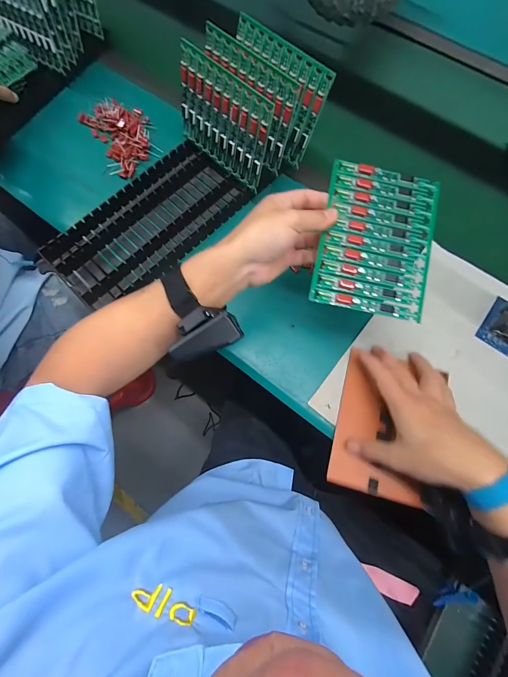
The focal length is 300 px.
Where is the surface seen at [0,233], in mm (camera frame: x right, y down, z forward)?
(-584, -242, 688)

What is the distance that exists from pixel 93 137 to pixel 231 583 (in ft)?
2.205

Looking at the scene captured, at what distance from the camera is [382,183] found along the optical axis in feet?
1.097

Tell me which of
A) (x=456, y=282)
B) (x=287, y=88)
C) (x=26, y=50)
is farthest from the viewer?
(x=26, y=50)

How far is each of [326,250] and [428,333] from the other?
0.685 ft

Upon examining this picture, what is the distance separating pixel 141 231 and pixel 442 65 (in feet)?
2.387

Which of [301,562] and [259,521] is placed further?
[259,521]

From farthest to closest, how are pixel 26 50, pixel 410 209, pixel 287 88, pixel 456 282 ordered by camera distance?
1. pixel 26 50
2. pixel 456 282
3. pixel 287 88
4. pixel 410 209

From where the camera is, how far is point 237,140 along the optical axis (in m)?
0.414

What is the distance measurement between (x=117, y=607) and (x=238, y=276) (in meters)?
0.272

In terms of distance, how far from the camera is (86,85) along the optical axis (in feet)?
1.850

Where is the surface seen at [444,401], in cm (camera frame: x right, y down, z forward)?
(21.4, 7.0, 33.6)

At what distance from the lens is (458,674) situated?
516 millimetres

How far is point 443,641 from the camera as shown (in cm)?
53.3

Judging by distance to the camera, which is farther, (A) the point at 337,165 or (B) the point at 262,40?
(B) the point at 262,40

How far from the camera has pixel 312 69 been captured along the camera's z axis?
381mm

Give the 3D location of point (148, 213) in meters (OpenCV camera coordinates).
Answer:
(-0.166, -0.198, 0.473)

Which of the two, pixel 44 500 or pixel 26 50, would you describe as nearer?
pixel 44 500

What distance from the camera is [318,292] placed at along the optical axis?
0.319 metres

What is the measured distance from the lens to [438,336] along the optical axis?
41.3cm

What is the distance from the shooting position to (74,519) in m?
0.226

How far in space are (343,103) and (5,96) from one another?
24.03 inches

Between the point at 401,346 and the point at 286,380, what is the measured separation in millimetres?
172
